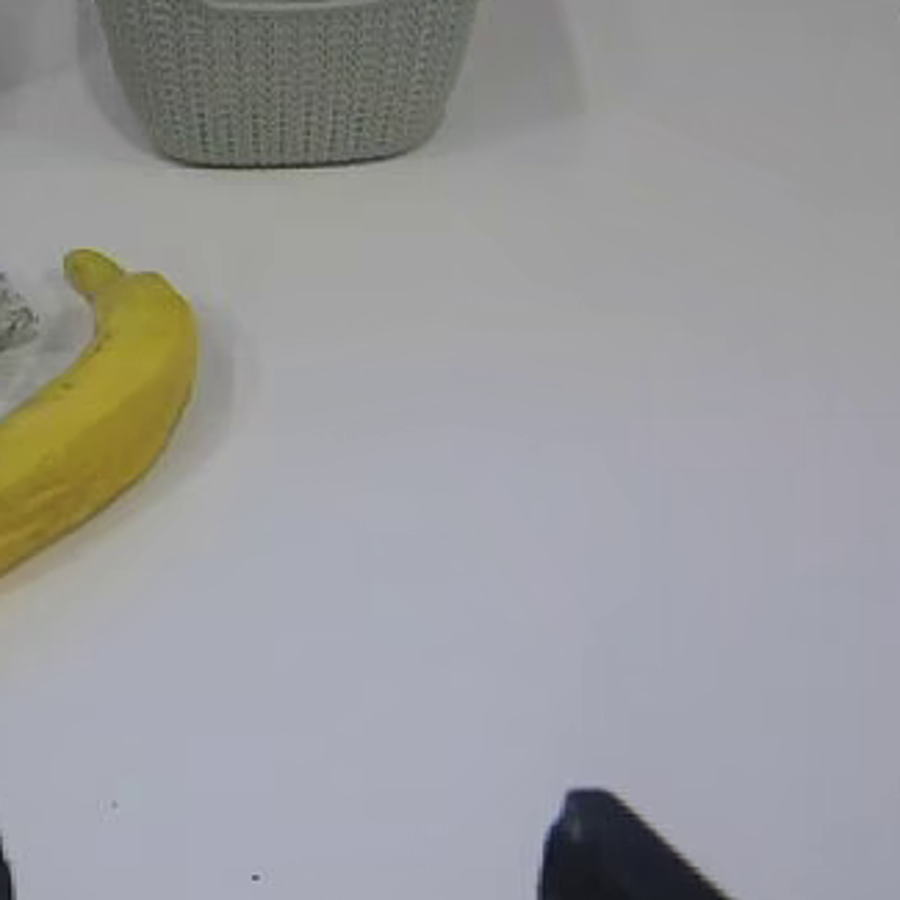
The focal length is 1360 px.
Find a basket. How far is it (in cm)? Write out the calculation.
Pixel: (264, 48)
Edge pixels: (109, 51), (463, 51)
Apparent span = 463 - 109 = 354 px
Physical span ≈ 13.4 cm
Depth = focal length × physical span / apparent span = 1360 × 13.4 / 354 = 51.5 cm
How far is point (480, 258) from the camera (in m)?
0.510
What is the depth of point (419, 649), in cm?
39.9
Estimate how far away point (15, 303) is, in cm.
46.7
